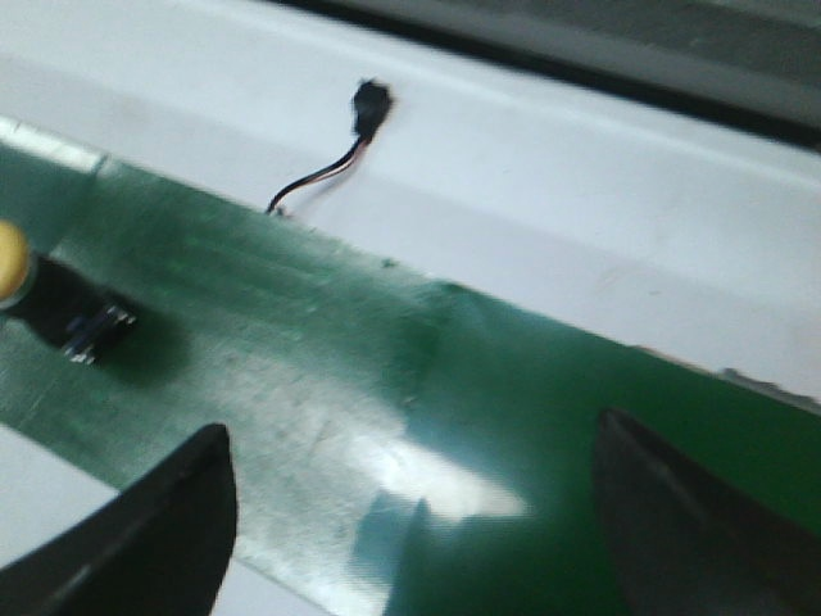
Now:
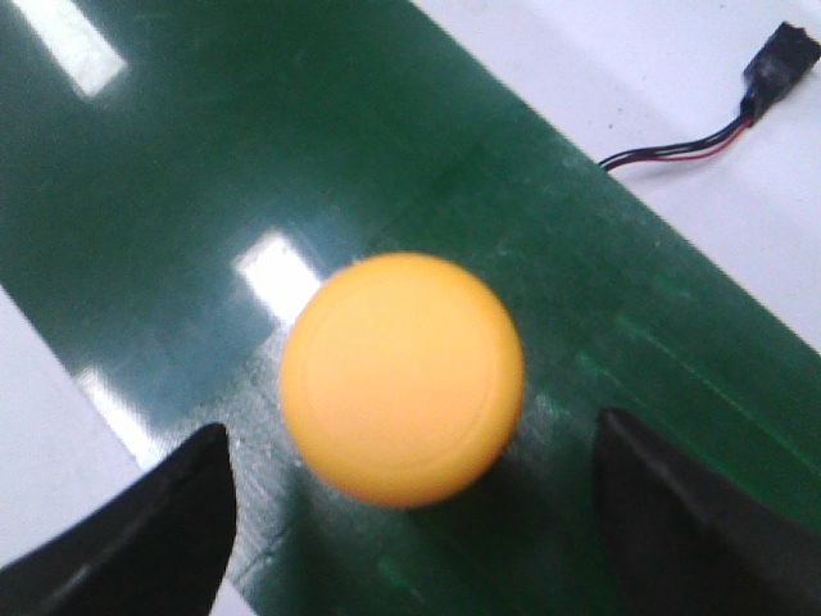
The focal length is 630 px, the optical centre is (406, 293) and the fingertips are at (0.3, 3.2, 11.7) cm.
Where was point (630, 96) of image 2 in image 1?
[273, 147]
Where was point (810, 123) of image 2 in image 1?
[403, 129]
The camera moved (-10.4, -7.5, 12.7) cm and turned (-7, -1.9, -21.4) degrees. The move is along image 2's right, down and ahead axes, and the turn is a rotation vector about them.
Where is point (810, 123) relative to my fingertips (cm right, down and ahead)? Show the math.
Same point in image 1: (403, 129)
Lens distortion: small
Corrected for the turn = (403, 129) rotated by (7, 1.9, 21.4) degrees = (501, 60)
Shift in x = 501 - 810 = -309 px
Pixels from centre = 501 - 406 = 95 px
Depth = (focal length × move right - pixels from centre × move ahead) / shift = (630 × (-10.4) - 95 × 12.7) / (-309) = (-6552 - 1206.5) / (-309) = -7758.5 / (-309) = 25.1 cm
Right of the camera ≈ 15.9 cm
Down from the camera ≈ -6.7 cm
Offset = (right, down, depth) - fingertips = (15.9, -6.7, 25.1) - (0.3, 3.2, 11.7) = (15.6, -9.9, 13.4) cm
If I closed now, would that point be between the fingertips? no
